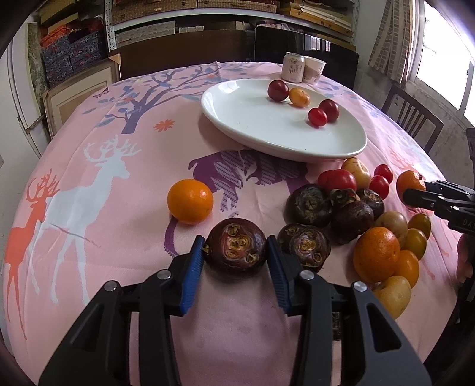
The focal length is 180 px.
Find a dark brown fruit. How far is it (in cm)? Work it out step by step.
Location: (234, 246)
Edge pixels: (204, 246), (264, 248)
Size in pixels = √((264 − 204)² + (248 − 246)²) = 60 px
Physical size ≈ 3.8 cm
Distance = focal length × physical size / size in pixels = 180 × 3.8 / 60 = 11.4 cm
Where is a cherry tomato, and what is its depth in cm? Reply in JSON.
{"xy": [278, 91], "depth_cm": 28.7}
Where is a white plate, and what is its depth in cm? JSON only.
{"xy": [240, 107], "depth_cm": 27.4}
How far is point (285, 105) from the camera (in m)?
0.298
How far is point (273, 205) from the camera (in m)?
0.169
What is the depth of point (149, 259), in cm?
12.8
